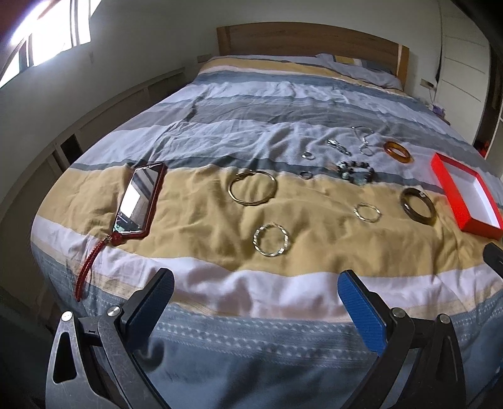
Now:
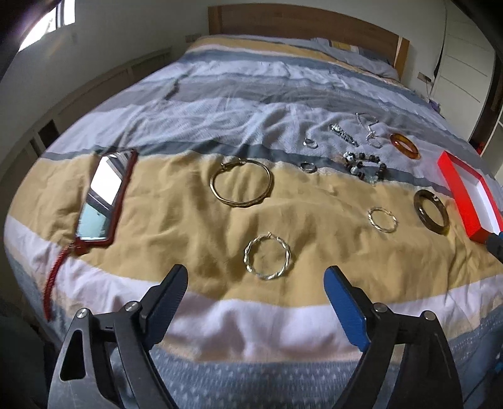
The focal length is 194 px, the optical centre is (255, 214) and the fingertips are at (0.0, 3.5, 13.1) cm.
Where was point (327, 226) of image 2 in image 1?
[318, 217]
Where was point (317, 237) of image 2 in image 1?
[310, 225]
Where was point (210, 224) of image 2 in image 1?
[228, 217]
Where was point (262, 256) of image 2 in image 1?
[267, 239]
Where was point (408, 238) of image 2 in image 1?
[390, 226]
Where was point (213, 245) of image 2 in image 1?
[230, 232]
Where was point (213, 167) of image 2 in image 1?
[230, 177]
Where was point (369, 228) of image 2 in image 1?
[353, 217]
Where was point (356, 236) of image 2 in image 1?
[341, 224]
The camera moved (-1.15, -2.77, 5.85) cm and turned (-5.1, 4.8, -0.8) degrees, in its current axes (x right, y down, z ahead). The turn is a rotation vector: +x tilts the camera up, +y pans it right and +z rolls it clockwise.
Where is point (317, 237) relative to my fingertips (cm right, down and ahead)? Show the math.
Match in image 1: (310, 225)
Lens distortion: small
Without the rotation = (310, 225) rotated by (5.1, -4.8, 0.8) degrees = (293, 208)
Disparity in y = 208 - 237 = -29 px
Pixels from centre = 208 - 214 = -6 px
Depth = (focal length · move down - pixels from centre · move ahead) / disparity = (194 · (-2.77) - (-6) · 5.85) / (-29) = (-537.38 - (-35.1)) / (-29) = -502.28 / (-29) = 17.3 cm
Right of the camera ≈ 5.7 cm
Down from the camera ≈ 2.1 cm
From the fingertips = (right, down, depth) - fingertips = (5.7, 2.1, 17.3) - (0.0, 3.5, 13.1) = (5.7, -1.4, 4.2) cm
Between the fingers? no
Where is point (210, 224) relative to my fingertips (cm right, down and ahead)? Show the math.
Match in image 1: (228, 217)
Lens distortion: small
Without the rotation = (228, 217) rotated by (5.1, -4.8, 0.8) degrees = (211, 199)
Disparity in y = 199 - 224 = -25 px
Pixels from centre = 199 - 214 = -15 px
Depth = (focal length · move down - pixels from centre · move ahead) / disparity = (194 · (-2.77) - (-15) · 5.85) / (-25) = (-537.38 - (-87.75)) / (-25) = -449.63 / (-25) = 18.0 cm
Right of the camera = (x - centre x) · depth / focal length = (210 - 255) · 18.0 / 194 = -4.2 cm
Down from the camera = (y - centre y) · depth / focal length = (224 - 214) · 18.0 / 194 = 0.9 cm
From the fingertips = (right, down, depth) - fingertips = (-4.2, 0.9, 18.0) - (0.0, 3.5, 13.1) = (-4.2, -2.6, 4.9) cm
Between the fingers? no
